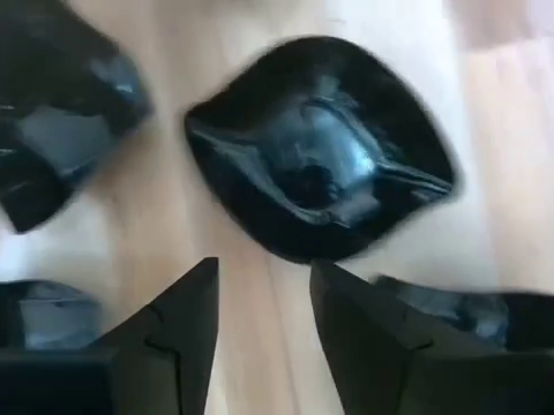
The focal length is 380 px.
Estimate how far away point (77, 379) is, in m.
0.04
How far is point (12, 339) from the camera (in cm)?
16.9
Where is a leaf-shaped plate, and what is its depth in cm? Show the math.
Location: (323, 161)
Opposite edges: (225, 208), (410, 91)
Apparent span = √((410 - 225)² + (208 - 91)²) = 219 px
Real span ≈ 8.5 cm
Distance from the camera = focal length · real span / apparent span = 380 · 8.5 / 219 = 14.7 cm
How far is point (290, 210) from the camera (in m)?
0.15
